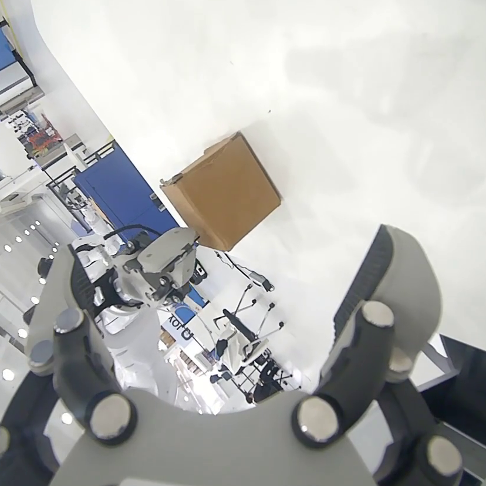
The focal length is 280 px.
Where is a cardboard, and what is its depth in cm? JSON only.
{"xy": [225, 192], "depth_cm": 26.6}
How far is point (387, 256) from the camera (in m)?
0.087
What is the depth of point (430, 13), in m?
0.110
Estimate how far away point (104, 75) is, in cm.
45.1
